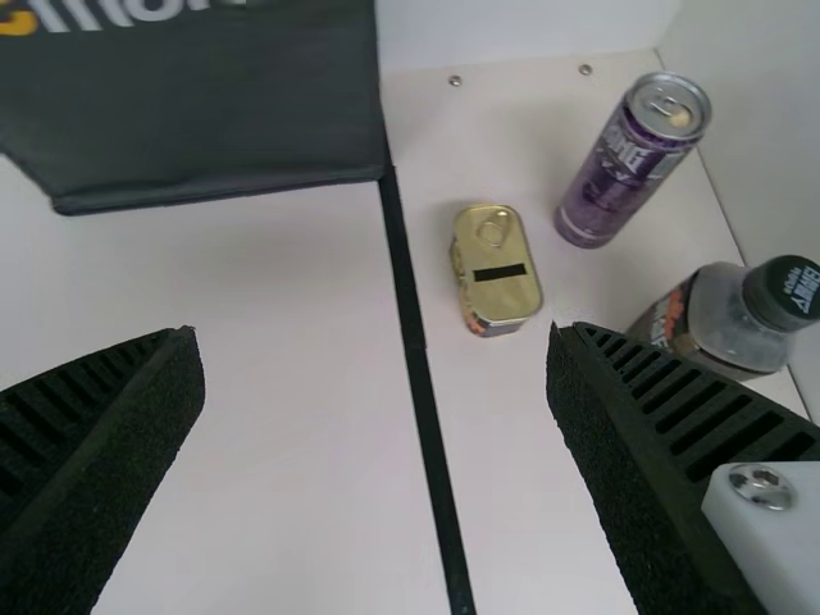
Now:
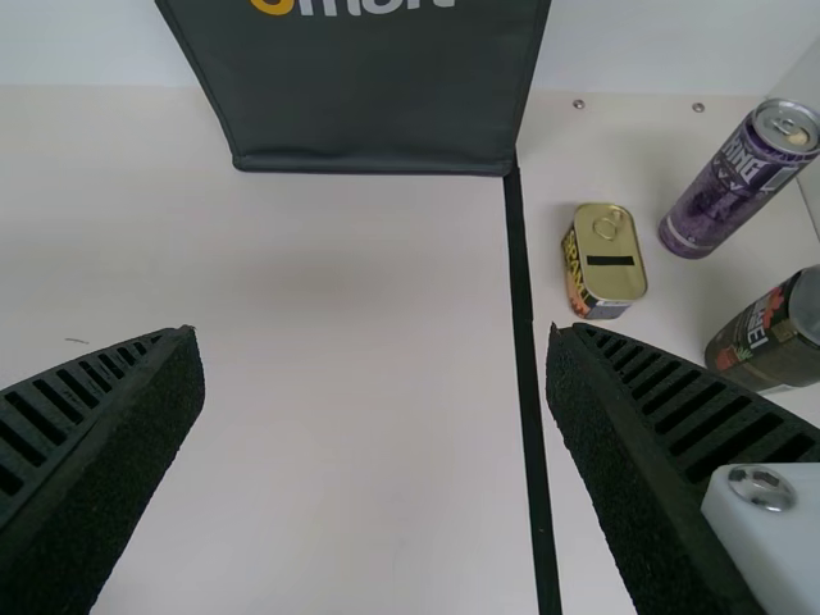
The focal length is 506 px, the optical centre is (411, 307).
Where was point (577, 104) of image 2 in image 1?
[452, 81]
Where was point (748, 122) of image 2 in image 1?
[625, 104]
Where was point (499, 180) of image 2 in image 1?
[372, 184]
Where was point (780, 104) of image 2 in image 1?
[658, 78]
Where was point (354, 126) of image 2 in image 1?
[184, 149]
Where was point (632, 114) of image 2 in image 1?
[515, 86]
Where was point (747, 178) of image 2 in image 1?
[633, 167]
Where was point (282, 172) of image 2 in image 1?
[116, 209]
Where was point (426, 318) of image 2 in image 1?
[304, 364]
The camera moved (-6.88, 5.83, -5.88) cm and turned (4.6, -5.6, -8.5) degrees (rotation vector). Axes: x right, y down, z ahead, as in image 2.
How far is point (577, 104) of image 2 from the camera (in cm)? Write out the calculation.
In image 1: (452, 81)
Lens distortion: small
Corrected for the turn = (452, 81) rotated by (-4.6, 5.6, 8.5) degrees = (530, 137)
Shift in x = 530 - 577 = -47 px
Pixels from centre = 530 - 411 = 119 px
Depth = (focal length × move right - pixels from centre × move ahead) / shift = (506 × (-6.88) - 119 × (-5.88)) / (-47) = (-3481.28 - (-699.72)) / (-47) = -2781.56 / (-47) = 59.2 cm
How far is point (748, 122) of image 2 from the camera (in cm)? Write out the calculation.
In image 1: (625, 104)
Lens distortion: small
Corrected for the turn = (625, 104) rotated by (-4.6, 5.6, 8.5) degrees = (705, 179)
Shift in y = 179 - 122 = 57 px
Pixels from centre = 179 - 307 = -128 px
Depth = (focal length × move down - pixels from centre × move ahead) / shift = (506 × 5.83 - (-128) × (-5.88)) / 57 = (2949.98 - 752.64) / 57 = 2197.34 / 57 = 38.5 cm
